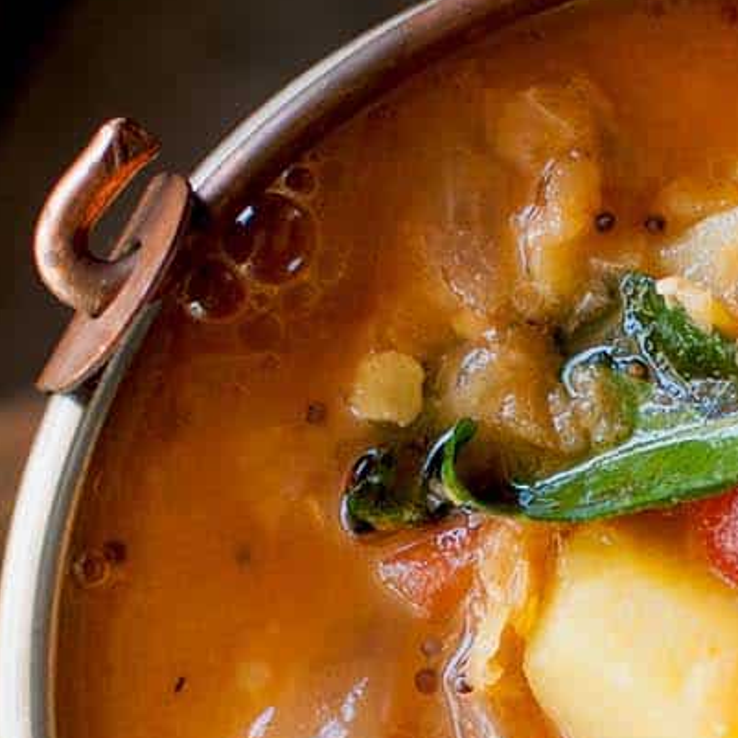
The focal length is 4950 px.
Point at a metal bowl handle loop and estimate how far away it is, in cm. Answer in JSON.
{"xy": [94, 269], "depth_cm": 42.5}
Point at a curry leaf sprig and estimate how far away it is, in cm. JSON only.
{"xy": [650, 413], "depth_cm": 41.6}
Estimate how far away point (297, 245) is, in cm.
43.5
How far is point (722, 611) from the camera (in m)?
0.409
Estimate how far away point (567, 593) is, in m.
0.415
